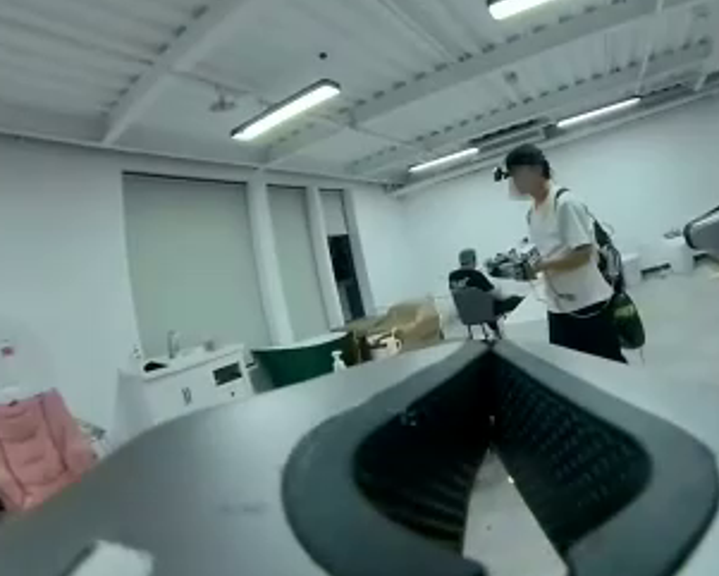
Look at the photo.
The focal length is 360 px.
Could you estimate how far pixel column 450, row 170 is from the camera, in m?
4.982 metres
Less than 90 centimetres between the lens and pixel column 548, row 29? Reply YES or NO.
NO
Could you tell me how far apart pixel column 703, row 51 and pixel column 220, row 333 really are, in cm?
669.1 centimetres
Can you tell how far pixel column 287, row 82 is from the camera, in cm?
286.5 centimetres
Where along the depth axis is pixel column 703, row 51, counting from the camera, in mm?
2304 millimetres
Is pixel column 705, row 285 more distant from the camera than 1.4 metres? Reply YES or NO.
YES
